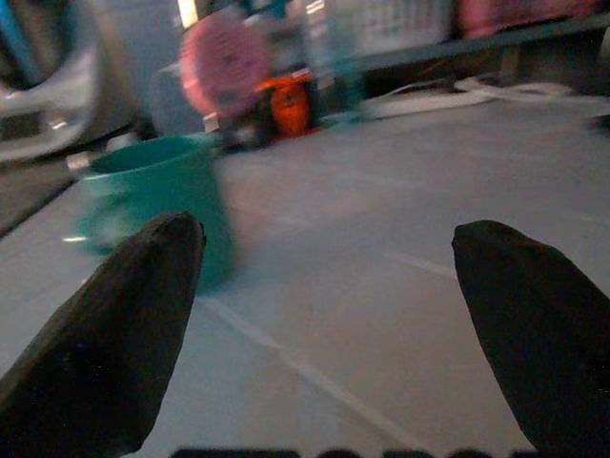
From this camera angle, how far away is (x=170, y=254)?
3.14 inches

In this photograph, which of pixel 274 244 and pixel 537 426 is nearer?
pixel 537 426

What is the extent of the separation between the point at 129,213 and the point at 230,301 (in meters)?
0.08

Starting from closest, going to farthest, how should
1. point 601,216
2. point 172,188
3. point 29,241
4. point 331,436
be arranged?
point 331,436
point 172,188
point 601,216
point 29,241

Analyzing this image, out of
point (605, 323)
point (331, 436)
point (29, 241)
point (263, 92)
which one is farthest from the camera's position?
point (263, 92)

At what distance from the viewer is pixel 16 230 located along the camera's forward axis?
17.38 inches

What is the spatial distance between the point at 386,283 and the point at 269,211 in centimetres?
15.8

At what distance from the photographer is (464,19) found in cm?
66.1

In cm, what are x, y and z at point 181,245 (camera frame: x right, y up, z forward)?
(-2.7, -0.5, 8.6)

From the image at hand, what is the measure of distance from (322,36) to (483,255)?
0.54m

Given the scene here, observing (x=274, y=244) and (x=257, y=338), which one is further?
(x=274, y=244)

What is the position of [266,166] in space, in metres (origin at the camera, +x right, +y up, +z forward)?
(-0.048, 0.073, 0.490)

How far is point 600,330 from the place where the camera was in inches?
2.36

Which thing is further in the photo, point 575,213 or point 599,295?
point 575,213

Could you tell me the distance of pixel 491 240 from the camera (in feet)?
0.28

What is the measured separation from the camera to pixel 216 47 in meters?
0.58

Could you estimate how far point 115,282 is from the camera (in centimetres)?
6.6

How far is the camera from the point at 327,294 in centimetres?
23.9

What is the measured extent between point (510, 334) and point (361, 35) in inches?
25.52

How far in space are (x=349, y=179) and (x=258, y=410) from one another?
0.27 m

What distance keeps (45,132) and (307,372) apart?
752 mm

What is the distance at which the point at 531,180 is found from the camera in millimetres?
330

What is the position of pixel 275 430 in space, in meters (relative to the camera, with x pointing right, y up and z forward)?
(-0.012, -0.087, 0.163)
